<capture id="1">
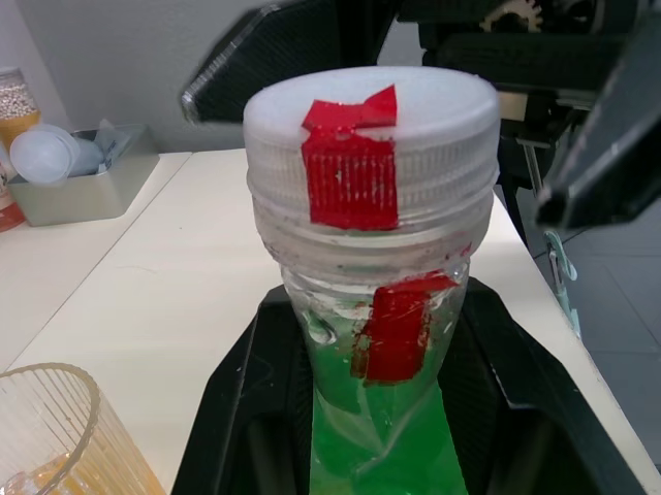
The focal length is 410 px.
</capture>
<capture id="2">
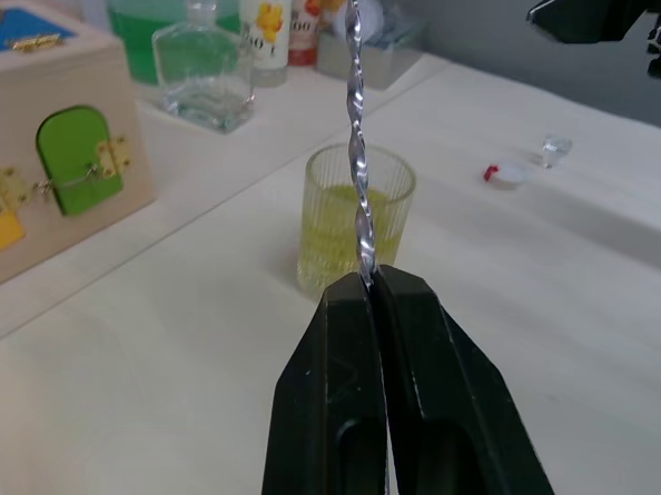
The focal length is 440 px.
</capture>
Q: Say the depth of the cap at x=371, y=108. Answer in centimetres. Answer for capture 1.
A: 5.5
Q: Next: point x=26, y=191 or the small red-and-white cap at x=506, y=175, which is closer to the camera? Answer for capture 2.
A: point x=26, y=191
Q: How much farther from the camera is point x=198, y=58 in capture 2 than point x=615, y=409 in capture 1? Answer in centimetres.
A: 20.4
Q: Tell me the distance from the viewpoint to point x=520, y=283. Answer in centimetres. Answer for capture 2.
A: 35.3
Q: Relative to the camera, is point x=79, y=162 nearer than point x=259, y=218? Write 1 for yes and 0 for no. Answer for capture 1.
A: 0
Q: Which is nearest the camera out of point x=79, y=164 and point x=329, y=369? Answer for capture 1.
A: point x=329, y=369
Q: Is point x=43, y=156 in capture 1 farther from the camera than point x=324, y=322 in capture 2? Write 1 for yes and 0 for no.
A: 1
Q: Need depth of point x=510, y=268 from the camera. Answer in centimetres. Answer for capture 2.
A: 36.5
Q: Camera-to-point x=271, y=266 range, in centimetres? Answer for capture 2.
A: 34.1
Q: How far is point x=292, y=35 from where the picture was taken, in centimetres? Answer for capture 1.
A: 8.0
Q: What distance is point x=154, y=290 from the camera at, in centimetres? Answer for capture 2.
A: 31.3
